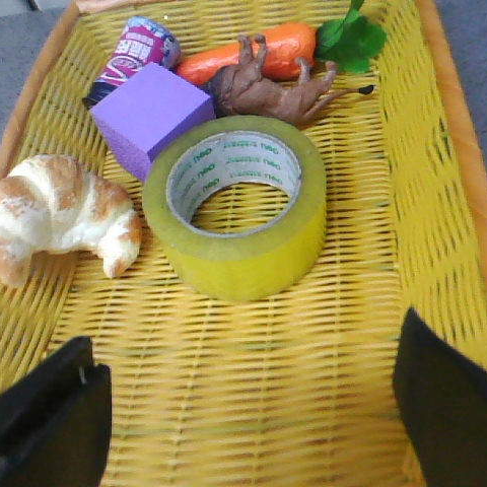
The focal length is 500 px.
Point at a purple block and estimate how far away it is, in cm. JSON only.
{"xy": [151, 114], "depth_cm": 32.5}
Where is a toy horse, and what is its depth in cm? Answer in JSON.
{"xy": [267, 90], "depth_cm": 35.9}
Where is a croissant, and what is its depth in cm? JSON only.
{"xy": [50, 213], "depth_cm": 30.1}
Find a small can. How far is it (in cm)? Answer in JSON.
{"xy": [135, 56], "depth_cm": 36.7}
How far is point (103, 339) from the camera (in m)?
0.30
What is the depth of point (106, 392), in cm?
11.7
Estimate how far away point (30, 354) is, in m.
0.30
